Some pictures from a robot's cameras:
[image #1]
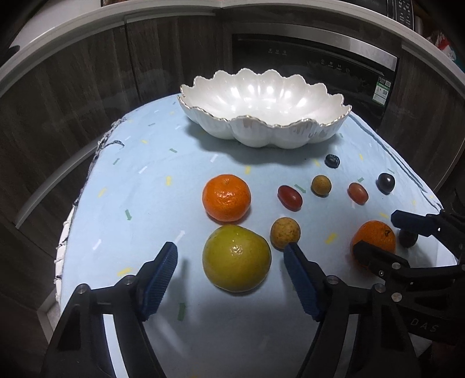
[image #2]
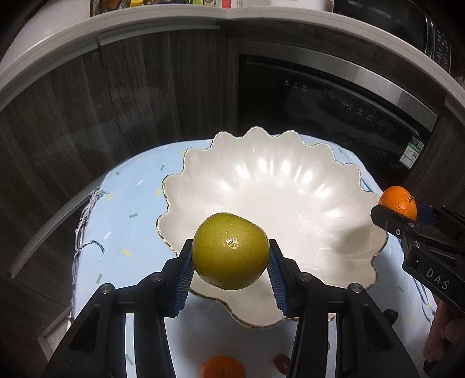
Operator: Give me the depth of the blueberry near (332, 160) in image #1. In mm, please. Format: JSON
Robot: {"value_mm": 208}
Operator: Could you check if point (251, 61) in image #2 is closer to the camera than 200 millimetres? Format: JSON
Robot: {"value": false}
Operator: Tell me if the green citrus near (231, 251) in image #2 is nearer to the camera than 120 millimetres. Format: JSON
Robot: {"value": true}
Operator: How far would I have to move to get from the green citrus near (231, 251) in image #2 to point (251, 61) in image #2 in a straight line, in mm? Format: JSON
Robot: {"value_mm": 559}
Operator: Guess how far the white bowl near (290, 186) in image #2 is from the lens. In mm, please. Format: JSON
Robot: {"value_mm": 281}
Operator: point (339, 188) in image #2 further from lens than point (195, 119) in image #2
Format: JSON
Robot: {"value": false}
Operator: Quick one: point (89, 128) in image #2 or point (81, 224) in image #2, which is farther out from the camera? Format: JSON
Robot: {"value": "point (89, 128) in image #2"}
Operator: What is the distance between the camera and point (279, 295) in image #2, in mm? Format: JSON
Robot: {"value_mm": 75}
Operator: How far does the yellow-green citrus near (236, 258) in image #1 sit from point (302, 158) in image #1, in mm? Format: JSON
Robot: {"value_mm": 184}
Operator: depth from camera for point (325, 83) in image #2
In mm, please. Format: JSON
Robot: {"value_mm": 332}
